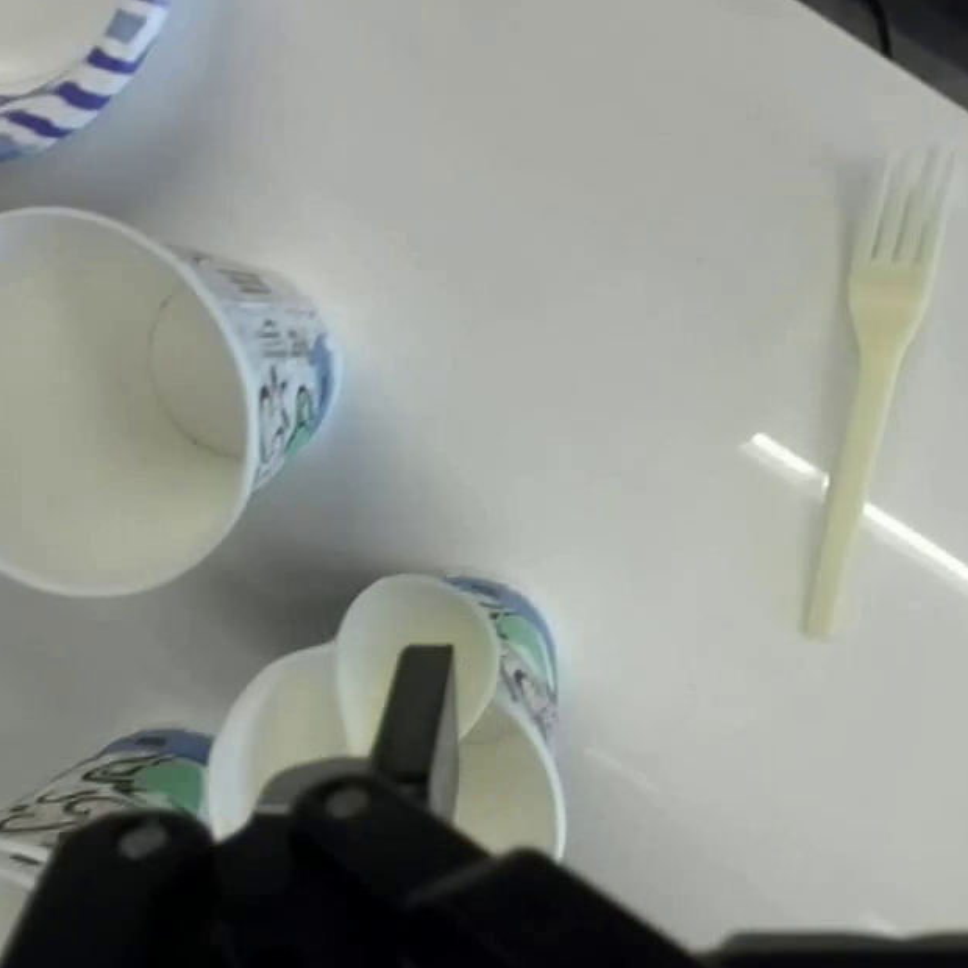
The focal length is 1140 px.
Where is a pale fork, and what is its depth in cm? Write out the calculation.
Pixel: (896, 238)
Edge pixels: (809, 635), (916, 156)
Span in the image = √((916 − 809)² + (635 − 156)²) = 491 px
True span ≈ 14.8 cm
Depth = focal length × true span / span in the image = 1140 × 14.8 / 491 = 34.4 cm
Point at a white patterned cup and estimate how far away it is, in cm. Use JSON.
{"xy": [113, 366], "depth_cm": 34.2}
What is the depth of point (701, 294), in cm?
34.9
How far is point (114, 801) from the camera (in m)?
0.325
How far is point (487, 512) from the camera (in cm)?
37.3
